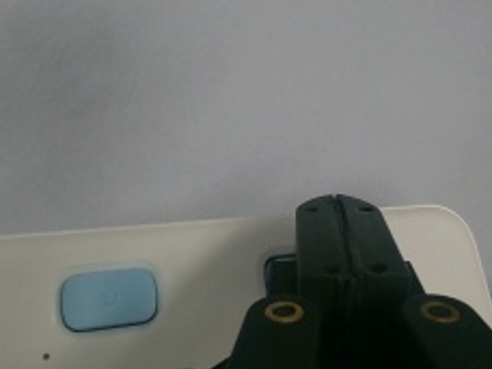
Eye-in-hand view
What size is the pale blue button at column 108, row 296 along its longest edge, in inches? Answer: 0.7 in
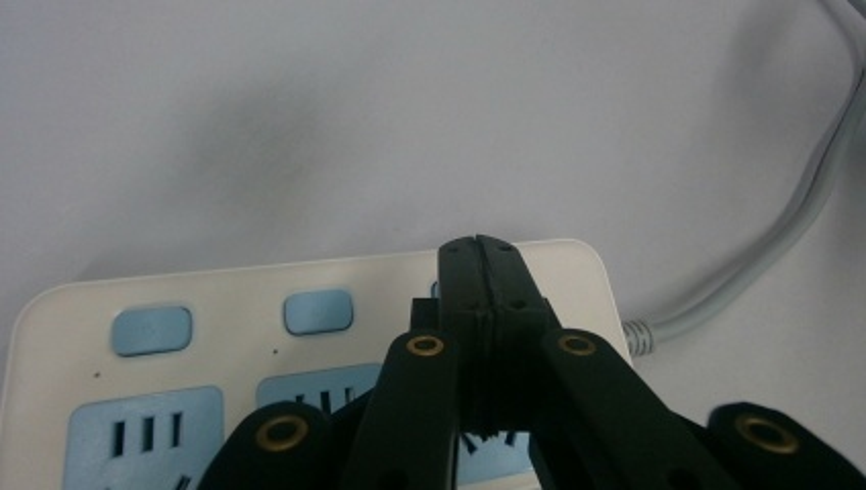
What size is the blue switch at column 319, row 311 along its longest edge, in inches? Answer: 0.7 in
